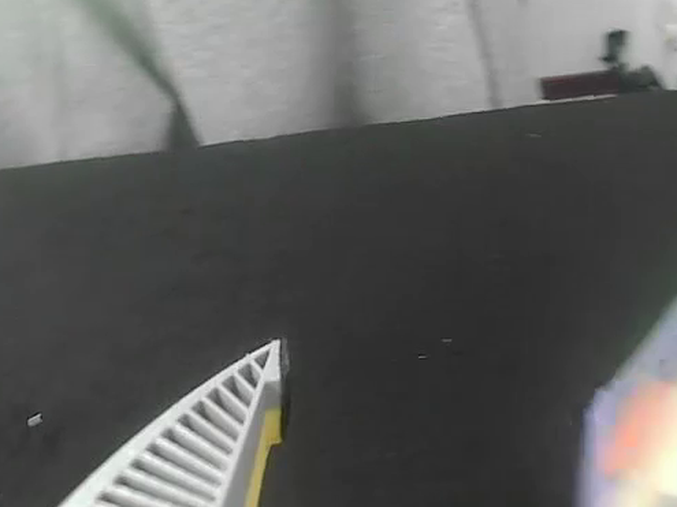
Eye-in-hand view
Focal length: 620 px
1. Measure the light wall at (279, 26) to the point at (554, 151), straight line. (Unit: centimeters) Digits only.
24.0
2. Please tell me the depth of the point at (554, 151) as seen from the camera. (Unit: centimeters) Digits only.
45.7
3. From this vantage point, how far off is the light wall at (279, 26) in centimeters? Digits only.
51.0
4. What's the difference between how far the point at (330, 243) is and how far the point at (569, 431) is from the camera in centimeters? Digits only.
13.5
